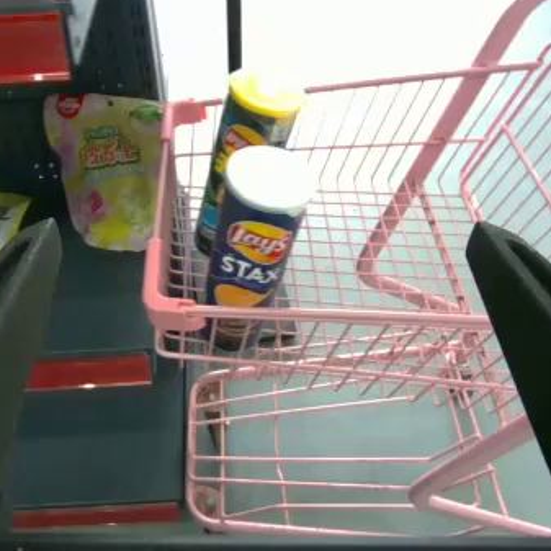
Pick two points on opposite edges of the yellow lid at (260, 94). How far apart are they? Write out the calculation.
Real size ≈ 6.5 cm
Endpoints: (229, 83), (300, 109)
Size in the image = √((300 − 229)² + (109 − 83)²) = 76 px
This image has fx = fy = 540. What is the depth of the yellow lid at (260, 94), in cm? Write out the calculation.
Distance = focal length × real size ÷ size in the image = 540 × 6.5 ÷ 76 = 46.2 cm
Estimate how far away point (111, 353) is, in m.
0.645
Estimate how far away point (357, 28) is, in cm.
236.9
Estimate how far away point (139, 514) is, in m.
0.919
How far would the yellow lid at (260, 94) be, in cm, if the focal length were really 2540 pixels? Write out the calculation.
Distance = focal length × real size ÷ size in the image = 2540 × 6.5 ÷ 76 = 217.2 cm
